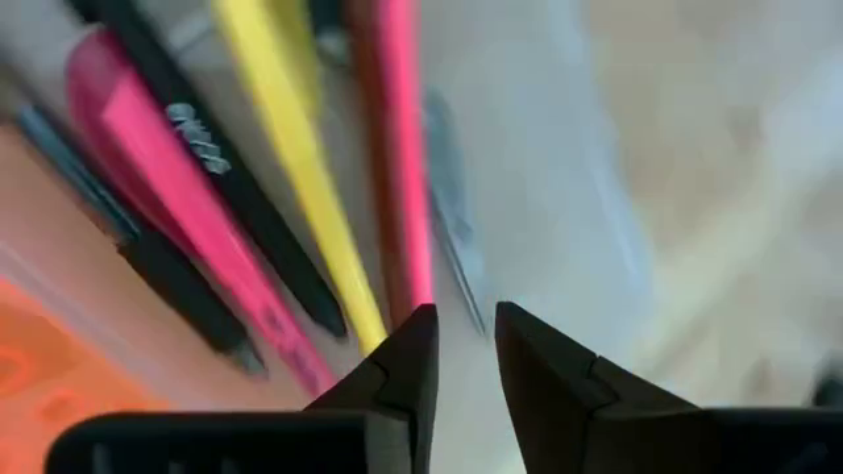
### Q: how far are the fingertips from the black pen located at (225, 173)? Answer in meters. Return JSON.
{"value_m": 0.070}

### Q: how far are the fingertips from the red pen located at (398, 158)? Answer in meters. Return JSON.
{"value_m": 0.046}

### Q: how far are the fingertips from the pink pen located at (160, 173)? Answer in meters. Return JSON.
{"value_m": 0.081}

